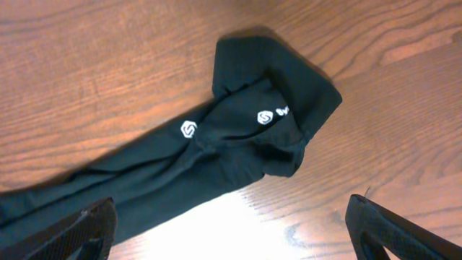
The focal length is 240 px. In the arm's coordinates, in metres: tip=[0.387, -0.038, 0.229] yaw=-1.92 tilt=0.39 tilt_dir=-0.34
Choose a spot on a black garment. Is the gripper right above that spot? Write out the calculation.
Black garment: pixel (172, 170)
Where the gripper would land: (229, 149)
Gap right in the image ≈ -0.078 m
Gap up in the image ≈ -0.029 m
Image right, in the arm's axes = (cos(yaw), sin(yaw)) = (cos(-1.92), sin(-1.92)) = (-0.342, -0.940)
Image up, in the arm's axes = (-sin(yaw), cos(yaw)) = (0.940, -0.342)
Move = gap right * image right + gap up * image up = -0.078 * (-0.342, -0.940) + (-0.029) * (0.940, -0.342) = (-0.001, 0.083) m
New position = tip + move = (0.387, -0.038) + (-0.001, 0.083) = (0.386, 0.045) m
Length of the move = sqrt((-0.001)^2 + 0.083^2) = 0.083 m
Lined up (within 0.02 m)? 0.083 >= 0.02, so no
